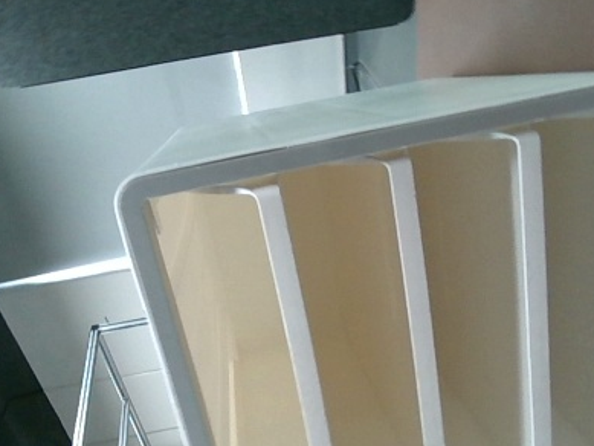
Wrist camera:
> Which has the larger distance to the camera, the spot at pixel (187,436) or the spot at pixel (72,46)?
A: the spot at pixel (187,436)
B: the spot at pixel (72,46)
B: the spot at pixel (72,46)
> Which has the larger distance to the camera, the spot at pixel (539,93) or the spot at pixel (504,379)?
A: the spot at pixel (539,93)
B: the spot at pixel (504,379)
B: the spot at pixel (504,379)
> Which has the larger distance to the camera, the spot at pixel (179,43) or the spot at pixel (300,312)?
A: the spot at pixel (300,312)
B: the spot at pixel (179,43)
B: the spot at pixel (179,43)
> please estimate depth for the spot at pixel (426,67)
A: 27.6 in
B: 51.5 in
A: 27.6 in
